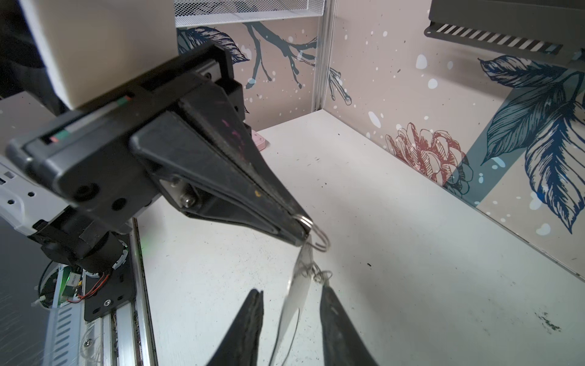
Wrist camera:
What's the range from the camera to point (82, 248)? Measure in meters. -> 0.312 meters
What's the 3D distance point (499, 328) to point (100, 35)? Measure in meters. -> 0.571 meters
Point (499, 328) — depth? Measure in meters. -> 0.343 meters
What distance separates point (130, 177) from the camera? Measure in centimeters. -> 9.0 centimeters
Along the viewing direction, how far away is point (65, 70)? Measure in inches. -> 2.8 inches
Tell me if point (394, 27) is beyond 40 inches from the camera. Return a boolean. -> false
